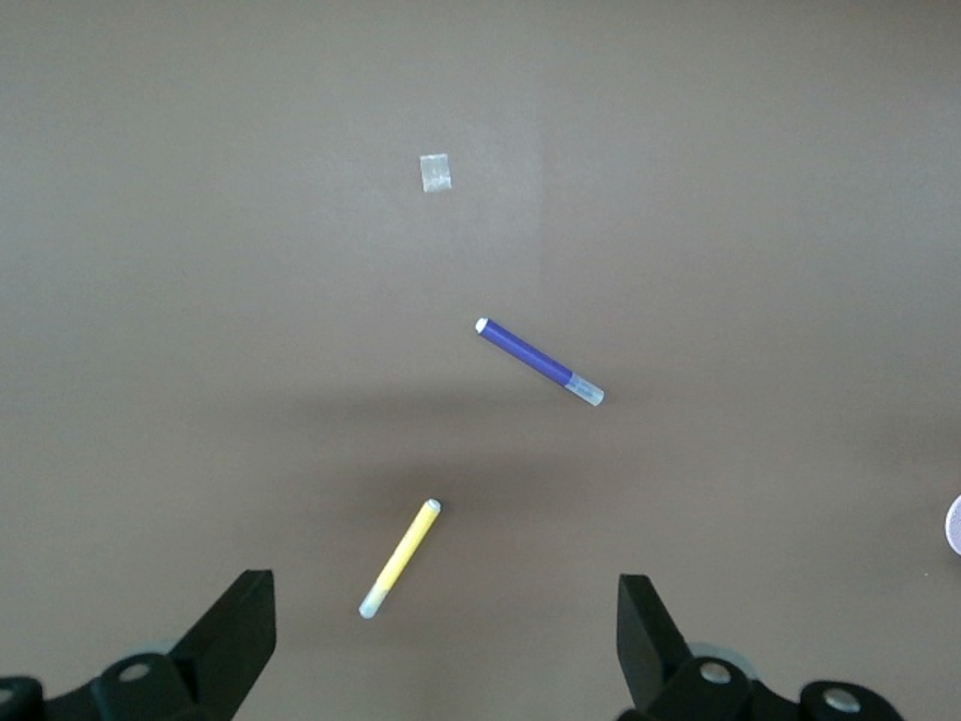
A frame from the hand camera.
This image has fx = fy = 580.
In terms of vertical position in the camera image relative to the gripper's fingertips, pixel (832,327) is further up.
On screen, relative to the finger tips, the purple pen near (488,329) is higher.
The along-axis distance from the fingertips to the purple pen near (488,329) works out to 36.3 centimeters.
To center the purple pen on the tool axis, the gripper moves 1.3 centimeters to the right and 6.4 centimeters up.
